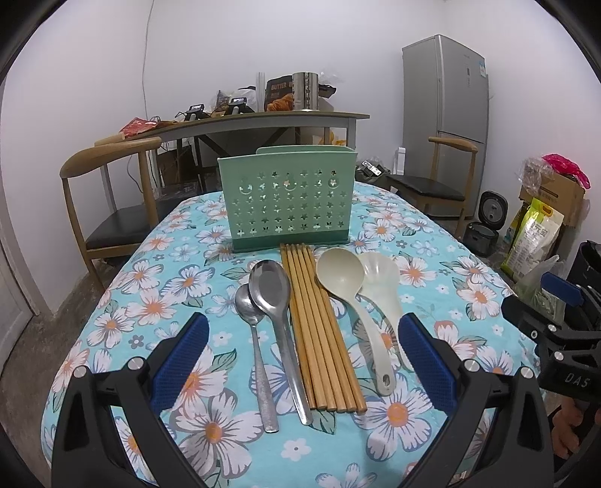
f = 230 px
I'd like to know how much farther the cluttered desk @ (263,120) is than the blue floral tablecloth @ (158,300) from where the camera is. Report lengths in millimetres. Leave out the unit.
478
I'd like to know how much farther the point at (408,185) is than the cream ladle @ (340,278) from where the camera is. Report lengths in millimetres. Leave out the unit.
761
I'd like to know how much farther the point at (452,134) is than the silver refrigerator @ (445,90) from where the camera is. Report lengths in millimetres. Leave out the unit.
186
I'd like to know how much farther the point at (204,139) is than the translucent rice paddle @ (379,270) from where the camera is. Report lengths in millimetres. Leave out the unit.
1274
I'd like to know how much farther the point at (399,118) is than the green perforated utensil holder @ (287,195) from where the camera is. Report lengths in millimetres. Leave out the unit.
1522
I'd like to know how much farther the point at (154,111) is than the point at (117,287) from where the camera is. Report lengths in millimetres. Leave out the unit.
1228
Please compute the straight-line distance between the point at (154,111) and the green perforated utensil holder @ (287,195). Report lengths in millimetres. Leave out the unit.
2100
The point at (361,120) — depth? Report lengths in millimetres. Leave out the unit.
1798
